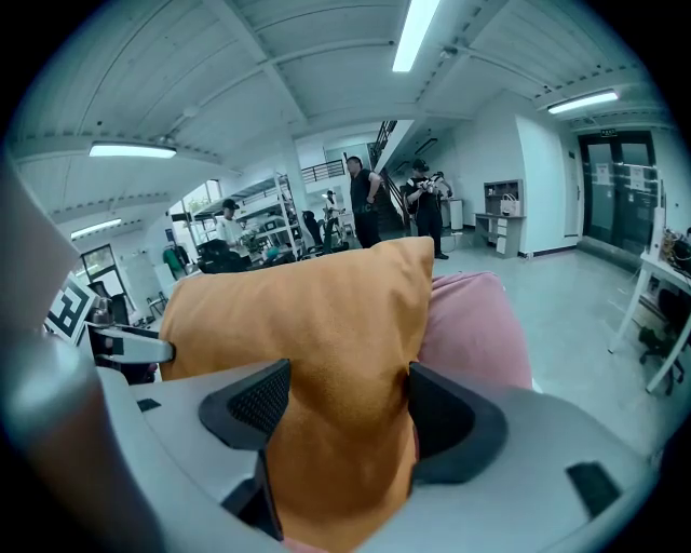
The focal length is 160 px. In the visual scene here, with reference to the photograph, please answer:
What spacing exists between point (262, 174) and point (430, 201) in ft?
21.293

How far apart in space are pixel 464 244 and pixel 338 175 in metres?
6.331

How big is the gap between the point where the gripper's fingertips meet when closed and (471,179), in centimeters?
439.3

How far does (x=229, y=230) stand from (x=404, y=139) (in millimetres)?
4219

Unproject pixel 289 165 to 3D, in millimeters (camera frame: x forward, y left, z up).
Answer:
(2416, 978, 2021)

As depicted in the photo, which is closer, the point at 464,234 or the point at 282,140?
the point at 282,140

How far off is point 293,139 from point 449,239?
3.459m

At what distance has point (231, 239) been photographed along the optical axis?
195.1 cm

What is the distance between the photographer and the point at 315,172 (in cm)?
666.6

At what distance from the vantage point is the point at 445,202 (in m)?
3.632

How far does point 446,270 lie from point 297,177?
2.869m

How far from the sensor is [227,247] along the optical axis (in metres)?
1.170

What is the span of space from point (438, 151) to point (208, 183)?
886.0 centimetres

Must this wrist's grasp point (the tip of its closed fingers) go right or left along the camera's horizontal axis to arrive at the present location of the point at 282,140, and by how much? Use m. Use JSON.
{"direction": "left", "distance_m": 1.104}

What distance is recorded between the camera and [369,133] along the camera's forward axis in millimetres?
5933

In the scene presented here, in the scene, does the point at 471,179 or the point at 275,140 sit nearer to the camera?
the point at 275,140

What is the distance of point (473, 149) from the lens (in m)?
2.274

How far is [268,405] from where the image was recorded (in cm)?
7.0

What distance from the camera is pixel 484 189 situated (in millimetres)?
2388

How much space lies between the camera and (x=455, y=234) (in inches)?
111.47

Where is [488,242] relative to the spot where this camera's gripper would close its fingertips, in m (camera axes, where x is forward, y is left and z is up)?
(2.614, -2.982, 0.869)

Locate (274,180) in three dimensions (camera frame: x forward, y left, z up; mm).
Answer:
(2072, 1049, 1485)

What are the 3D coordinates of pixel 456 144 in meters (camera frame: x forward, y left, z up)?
(2.662, -2.539, 3.169)
